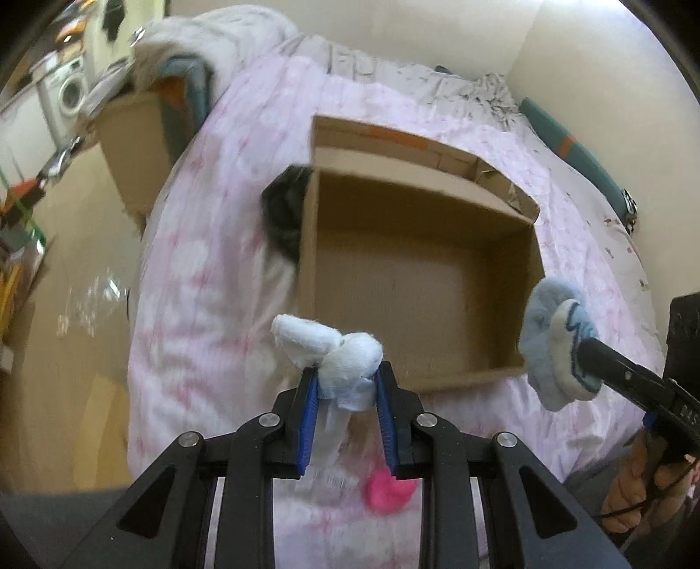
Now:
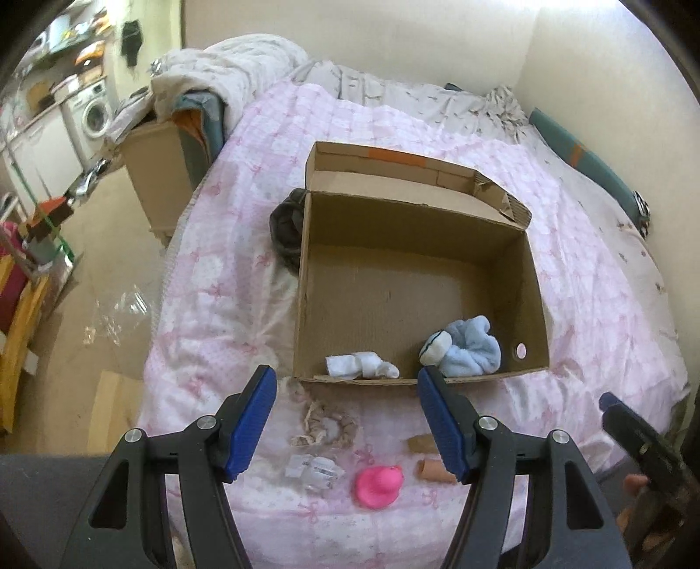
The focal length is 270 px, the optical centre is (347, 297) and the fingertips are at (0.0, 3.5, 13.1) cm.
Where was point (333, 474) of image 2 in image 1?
[344, 481]
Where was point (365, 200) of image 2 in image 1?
[375, 182]
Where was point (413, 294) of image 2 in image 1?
[417, 284]
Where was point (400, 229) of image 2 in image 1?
[408, 214]
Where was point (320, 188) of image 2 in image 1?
[328, 167]
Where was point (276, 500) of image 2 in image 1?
[287, 514]
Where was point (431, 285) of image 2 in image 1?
[434, 275]
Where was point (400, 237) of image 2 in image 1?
[406, 223]
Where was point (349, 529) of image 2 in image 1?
[364, 536]
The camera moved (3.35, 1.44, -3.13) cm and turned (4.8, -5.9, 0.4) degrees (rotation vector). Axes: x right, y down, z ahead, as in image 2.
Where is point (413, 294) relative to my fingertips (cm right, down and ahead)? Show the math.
In image 1: (417, 284)
Lens distortion: small
With the camera's turn undone = (417, 284) rotated by (-4.8, 5.9, -0.4) degrees = (448, 306)
Shift in x = 448 - 413 = 35 px
Pixels from centre = 448 - 347 = 101 px
Depth = (focal length * move right - pixels from centre * move ahead) / shift = (270 * 3.35 - 101 * (-3.13)) / 35 = (904.5 - (-316.13)) / 35 = 1220.63 / 35 = 34.9 cm
Right of the camera ≈ 8.7 cm
Down from the camera ≈ -0.5 cm
From the fingertips = (right, down, depth) - fingertips = (8.7, -0.5, 34.9) - (0.0, 3.5, 13.1) = (8.7, -4.0, 21.8) cm
Is that point where the fingertips would close? no
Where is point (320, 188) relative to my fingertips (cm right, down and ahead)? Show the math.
In image 1: (328, 167)
Lens distortion: small
With the camera's turn undone = (328, 167) rotated by (-4.8, 5.9, -0.4) degrees = (355, 194)
Shift in x = 355 - 320 = 35 px
Pixels from centre = 355 - 347 = 8 px
Depth = (focal length * move right - pixels from centre * move ahead) / shift = (270 * 3.35 - 8 * (-3.13)) / 35 = (904.5 - (-25.04)) / 35 = 929.54 / 35 = 26.6 cm
Right of the camera ≈ -2.7 cm
Down from the camera ≈ -11.4 cm
From the fingertips = (right, down, depth) - fingertips = (-2.7, -11.4, 26.6) - (0.0, 3.5, 13.1) = (-2.7, -14.9, 13.5) cm
Is that point where the fingertips would close? no
